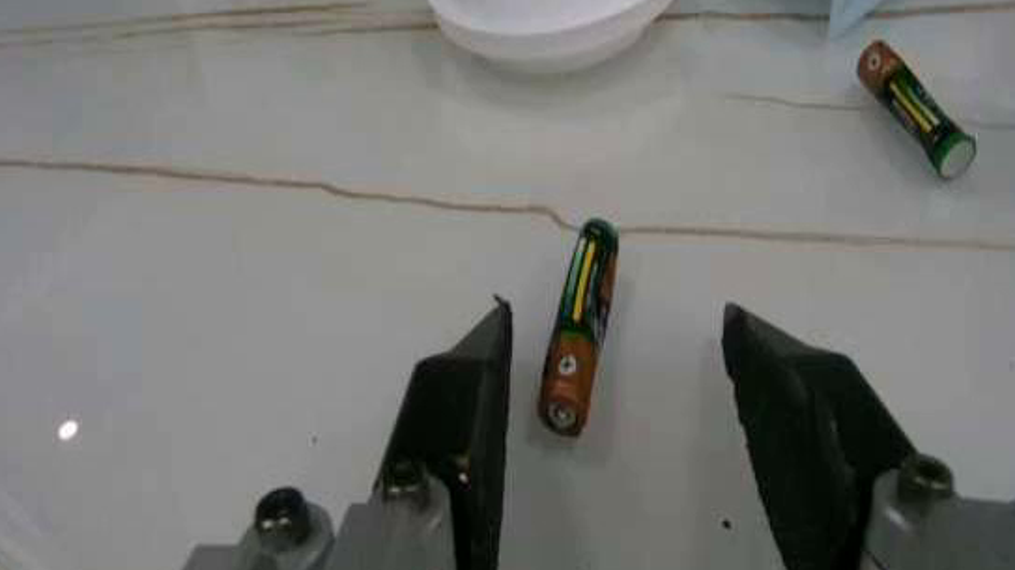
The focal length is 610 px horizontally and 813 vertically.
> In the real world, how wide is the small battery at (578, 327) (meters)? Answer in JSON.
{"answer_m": 0.011}
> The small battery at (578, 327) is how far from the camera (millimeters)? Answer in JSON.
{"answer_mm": 125}
